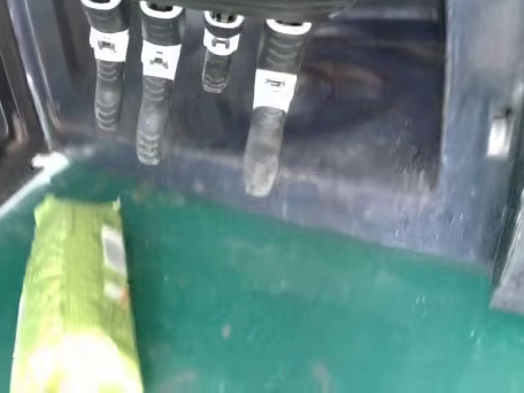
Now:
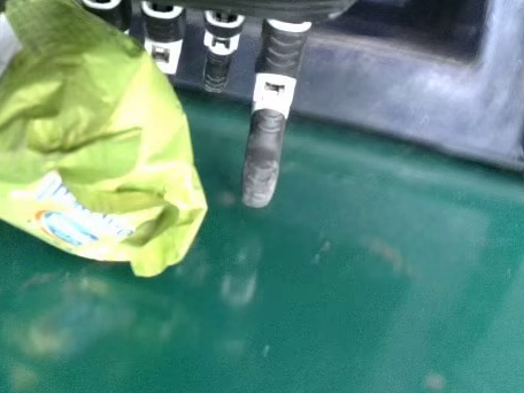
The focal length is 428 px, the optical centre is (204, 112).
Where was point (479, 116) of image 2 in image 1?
[439, 231]
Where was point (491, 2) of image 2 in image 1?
[442, 142]
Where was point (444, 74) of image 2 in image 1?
[405, 199]
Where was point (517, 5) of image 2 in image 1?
[468, 143]
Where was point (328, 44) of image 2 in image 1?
[308, 175]
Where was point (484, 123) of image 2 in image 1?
[444, 236]
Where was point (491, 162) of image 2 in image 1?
[453, 264]
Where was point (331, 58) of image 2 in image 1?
[312, 185]
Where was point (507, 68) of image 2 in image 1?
[461, 195]
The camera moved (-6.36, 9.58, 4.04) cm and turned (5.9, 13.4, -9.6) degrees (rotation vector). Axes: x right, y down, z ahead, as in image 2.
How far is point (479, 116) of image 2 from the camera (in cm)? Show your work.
Match in image 1: (439, 231)
Lens distortion: too large to triangulate
Estimated depth ≈ 17.0 cm
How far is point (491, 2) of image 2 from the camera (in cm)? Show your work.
Match in image 1: (442, 142)
Lens distortion: too large to triangulate
Estimated depth ≈ 15.9 cm
